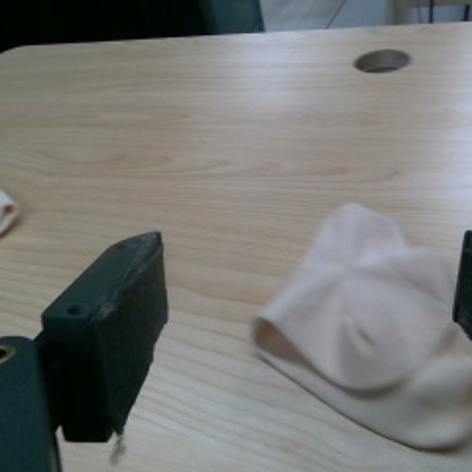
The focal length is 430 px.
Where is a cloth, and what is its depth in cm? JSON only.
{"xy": [358, 335], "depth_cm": 17.2}
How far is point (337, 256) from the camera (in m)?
0.205
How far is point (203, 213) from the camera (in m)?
0.269
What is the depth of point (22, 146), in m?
0.382
